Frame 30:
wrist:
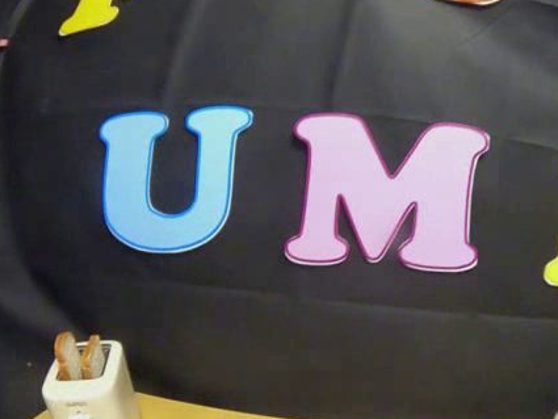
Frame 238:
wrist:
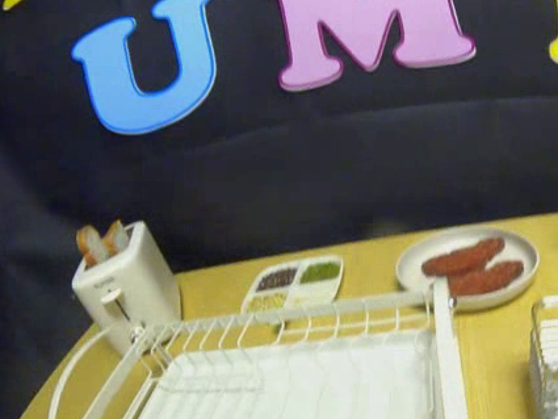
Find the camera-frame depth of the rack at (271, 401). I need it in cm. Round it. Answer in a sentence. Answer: I'd estimate 42 cm.
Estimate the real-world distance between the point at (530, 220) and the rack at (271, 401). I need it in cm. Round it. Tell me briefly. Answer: ~53 cm
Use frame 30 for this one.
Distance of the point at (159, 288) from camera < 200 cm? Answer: yes
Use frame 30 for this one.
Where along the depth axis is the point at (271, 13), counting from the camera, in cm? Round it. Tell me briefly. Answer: Approximately 78 cm.
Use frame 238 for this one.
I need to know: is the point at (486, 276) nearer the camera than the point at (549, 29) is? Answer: yes
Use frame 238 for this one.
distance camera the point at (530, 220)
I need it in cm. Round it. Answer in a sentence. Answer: That's 63 cm.
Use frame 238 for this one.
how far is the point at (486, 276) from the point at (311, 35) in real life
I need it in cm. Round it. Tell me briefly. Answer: Around 54 cm.
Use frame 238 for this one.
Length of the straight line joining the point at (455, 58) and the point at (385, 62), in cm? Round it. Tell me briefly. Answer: ~12 cm
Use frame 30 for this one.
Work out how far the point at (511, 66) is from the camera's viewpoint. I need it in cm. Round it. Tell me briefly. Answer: Close to 70 cm.
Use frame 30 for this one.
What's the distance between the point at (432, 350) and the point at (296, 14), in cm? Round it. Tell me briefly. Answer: Around 79 cm.
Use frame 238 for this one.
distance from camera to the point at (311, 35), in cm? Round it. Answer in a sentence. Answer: That's 70 cm.
